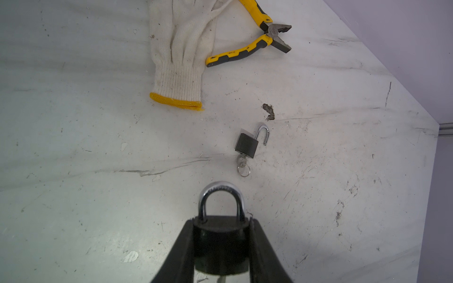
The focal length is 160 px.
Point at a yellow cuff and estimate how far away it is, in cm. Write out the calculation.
Position in the image: (194, 105)
Endpoints: (150, 97), (201, 106)
Size in the image = sqrt((201 - 150)**2 + (106 - 97)**2) = 52 px
Real size ~ 6.8 cm
Depth = focal length * real size / size in the image = 160 * 6.8 / 52 = 20.9 cm
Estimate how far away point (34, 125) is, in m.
0.17
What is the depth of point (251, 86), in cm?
26.9
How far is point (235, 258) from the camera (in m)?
0.08
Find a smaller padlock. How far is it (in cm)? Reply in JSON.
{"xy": [247, 143], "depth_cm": 24.9}
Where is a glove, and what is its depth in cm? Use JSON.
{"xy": [183, 21], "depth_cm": 22.0}
